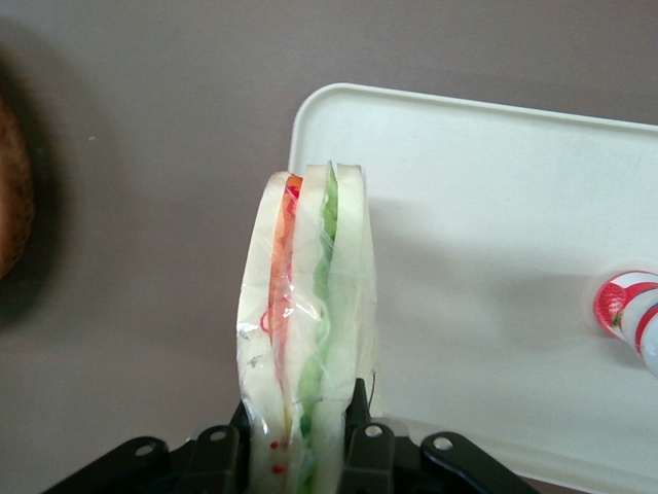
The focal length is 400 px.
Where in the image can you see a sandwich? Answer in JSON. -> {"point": [308, 309]}
